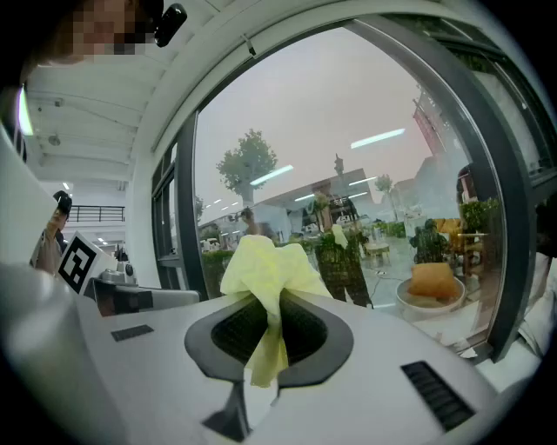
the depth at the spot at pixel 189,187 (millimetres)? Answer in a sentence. Looking through the camera, the spot at pixel 189,187 is about 868 mm away.
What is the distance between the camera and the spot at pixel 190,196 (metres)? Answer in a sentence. The spot at pixel 190,196 appears at a camera distance of 0.865 m.
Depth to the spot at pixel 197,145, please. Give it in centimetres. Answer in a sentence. The range from the camera to the spot at pixel 197,145 is 97.1 cm.
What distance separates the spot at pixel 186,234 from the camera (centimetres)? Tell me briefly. The depth of the spot at pixel 186,234 is 79.4 cm.
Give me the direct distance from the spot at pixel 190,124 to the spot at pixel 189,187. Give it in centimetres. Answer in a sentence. The direct distance between the spot at pixel 190,124 and the spot at pixel 189,187 works out to 65.0 cm.
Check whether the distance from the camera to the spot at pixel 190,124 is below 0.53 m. no
